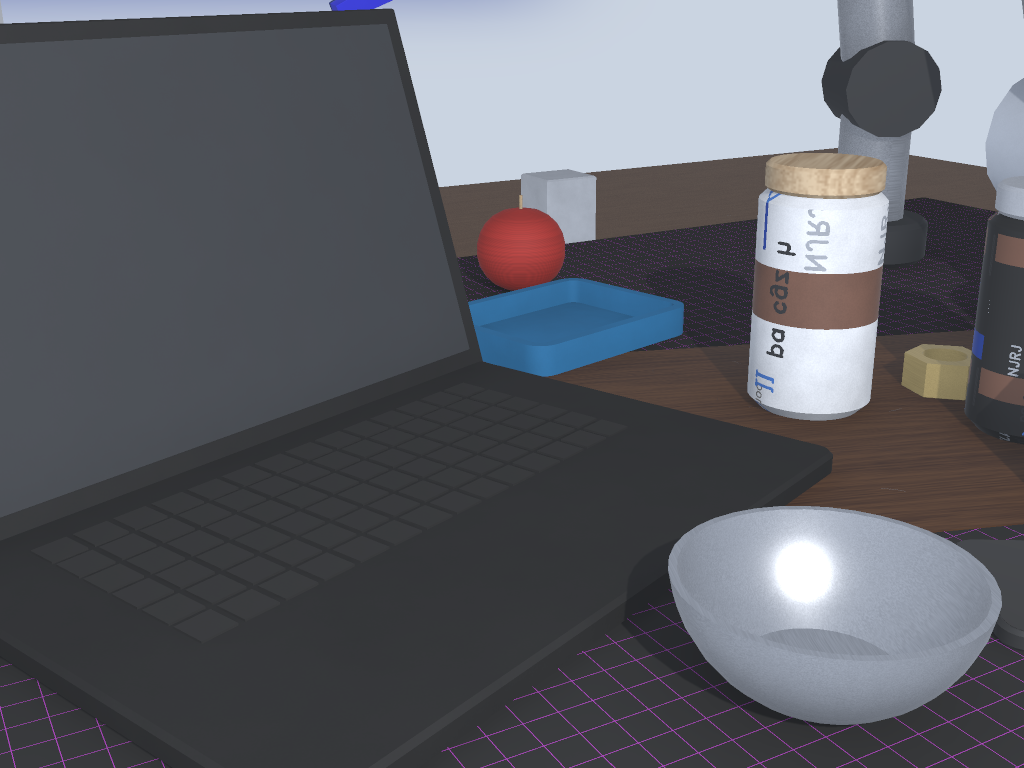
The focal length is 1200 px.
Query: Looking at this photo, is the bowl at (832, 608) or the tray at (568, 317) farther from where the picture was taken?
Result: The tray.
Query: Say how far the laptop at (294, 411) is from pixel (341, 4). In inches, please.
Result: 16.9 inches.
Query: which is nearer, the nut at (937, 371) or pixel (150, 322)
Result: Pixel (150, 322).
Query: Please give distance of the bowl at (832, 608) from the tray at (568, 317). In inches, please.
Result: 16.6 inches.
Query: Which object lies further away from the lens, pixel (35, 698) or the laptop at (294, 411)?
Result: The laptop at (294, 411).
Query: What's the depth to pixel (78, 50) in inches?
Result: 21.1 inches.
Query: is pixel (934, 357) closer than 20 inches to the camera
Answer yes or no.
Result: No.
